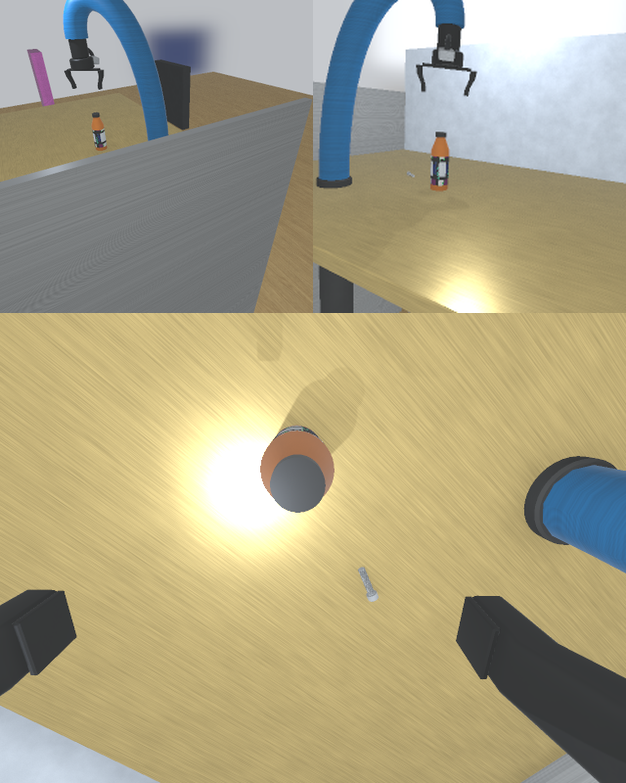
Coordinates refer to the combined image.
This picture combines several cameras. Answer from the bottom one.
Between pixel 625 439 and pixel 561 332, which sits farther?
pixel 625 439

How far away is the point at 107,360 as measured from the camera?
29.4 cm

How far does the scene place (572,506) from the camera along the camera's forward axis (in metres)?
0.306

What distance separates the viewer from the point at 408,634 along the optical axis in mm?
417

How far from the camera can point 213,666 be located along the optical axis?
42.2 cm

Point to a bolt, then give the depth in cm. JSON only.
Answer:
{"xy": [368, 585], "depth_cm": 37.8}

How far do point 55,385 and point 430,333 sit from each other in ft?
1.091

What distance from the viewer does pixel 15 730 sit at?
444 mm

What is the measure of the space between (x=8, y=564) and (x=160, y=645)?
0.177 m

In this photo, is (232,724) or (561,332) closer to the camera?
(561,332)

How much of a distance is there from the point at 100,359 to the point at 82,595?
0.241 metres

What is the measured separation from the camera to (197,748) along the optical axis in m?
0.473

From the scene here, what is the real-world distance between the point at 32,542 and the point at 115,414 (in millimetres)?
165

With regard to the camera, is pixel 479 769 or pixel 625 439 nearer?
pixel 625 439

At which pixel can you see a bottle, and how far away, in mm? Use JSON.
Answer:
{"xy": [297, 471], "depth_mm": 181}

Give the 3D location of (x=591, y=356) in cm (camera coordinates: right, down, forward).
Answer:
(25.4, -17.5, 31.1)

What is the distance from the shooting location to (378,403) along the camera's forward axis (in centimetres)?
31.7

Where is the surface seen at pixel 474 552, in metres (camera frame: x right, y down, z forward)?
(0.181, 0.005, 0.380)

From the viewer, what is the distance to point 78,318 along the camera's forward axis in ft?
0.926
